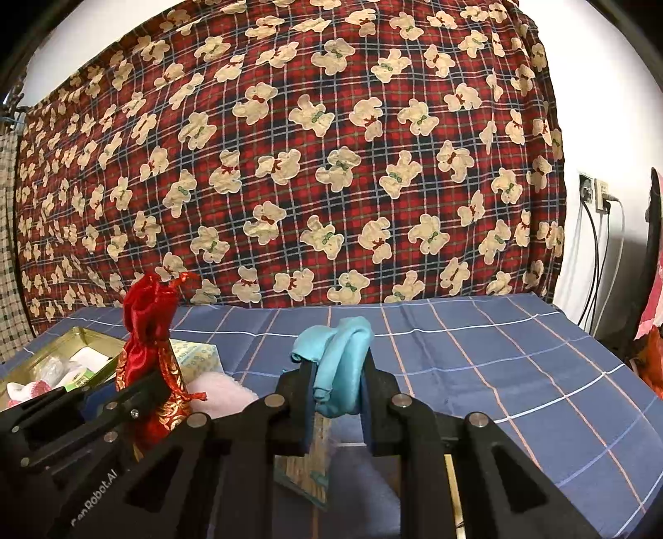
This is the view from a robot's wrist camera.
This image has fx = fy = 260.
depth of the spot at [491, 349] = 28.3 cm
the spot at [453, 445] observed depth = 6.2 cm
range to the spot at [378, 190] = 39.3 cm
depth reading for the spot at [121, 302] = 45.0 cm
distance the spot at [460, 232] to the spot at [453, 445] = 41.6 cm
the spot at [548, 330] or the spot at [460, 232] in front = the spot at [548, 330]
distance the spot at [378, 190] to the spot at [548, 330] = 36.6 cm
